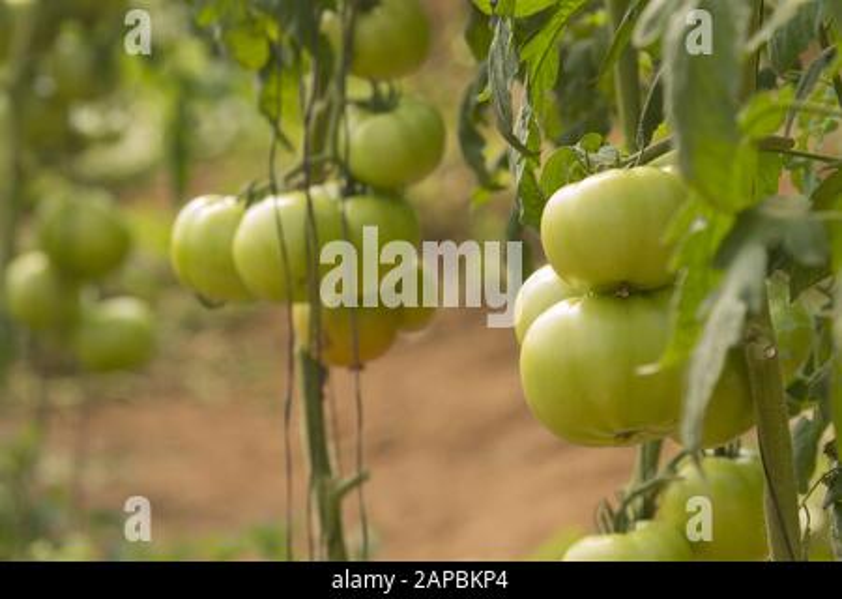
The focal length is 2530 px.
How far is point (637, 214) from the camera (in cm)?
123.0
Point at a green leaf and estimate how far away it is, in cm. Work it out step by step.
Location: (721, 336)
Edge pixels: (683, 442), (756, 244)
Size in pixels = √((756 − 683)² + (442 − 244)²) = 211 px
Actual size ≈ 8.8 cm
Distance = focal length × actual size ÷ size in pixels = 2530 × 8.8 ÷ 211 = 105.5 cm
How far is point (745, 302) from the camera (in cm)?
106.2
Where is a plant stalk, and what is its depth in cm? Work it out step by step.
Location: (773, 438)
Edge pixels: (764, 296), (788, 560)
Size in pixels = √((788 − 764)² + (560 − 296)²) = 265 px
Actual size ≈ 13.2 cm
Distance = focal length × actual size ÷ size in pixels = 2530 × 13.2 ÷ 265 = 126.0 cm
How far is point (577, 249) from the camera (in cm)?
124.1
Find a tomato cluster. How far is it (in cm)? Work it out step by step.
Location: (627, 373)
Edge pixels: (575, 186), (710, 556)
Size in pixels = √((710 − 575)² + (556 − 186)²) = 394 px
Actual size ≈ 19.5 cm
Distance = focal length × actual size ÷ size in pixels = 2530 × 19.5 ÷ 394 = 125.2 cm
